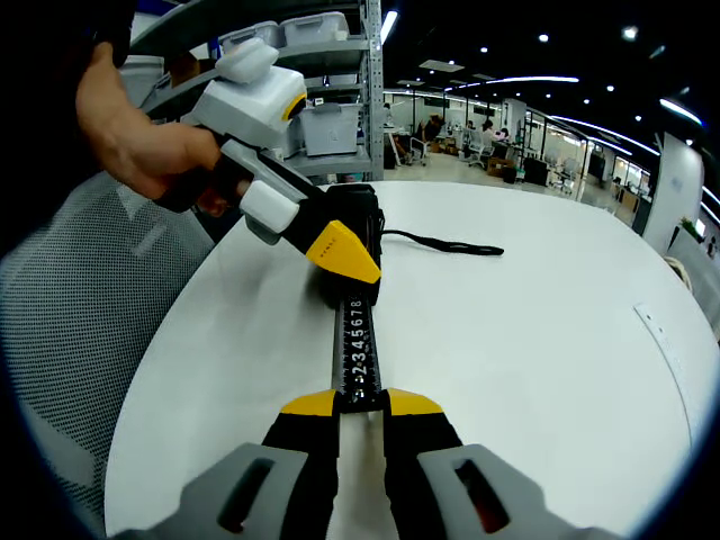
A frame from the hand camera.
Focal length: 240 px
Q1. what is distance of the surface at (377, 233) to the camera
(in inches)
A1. Approximately 6.8 in.

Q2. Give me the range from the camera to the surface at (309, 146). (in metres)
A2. It's 1.006 m away.

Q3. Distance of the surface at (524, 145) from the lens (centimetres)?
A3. Looks like 366.1 cm.

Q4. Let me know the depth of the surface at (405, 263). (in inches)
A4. It's about 9.3 in away.

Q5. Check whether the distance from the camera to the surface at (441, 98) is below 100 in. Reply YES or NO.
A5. NO

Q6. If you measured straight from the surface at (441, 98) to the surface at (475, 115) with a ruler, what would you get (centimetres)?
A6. Approximately 97.2 cm.

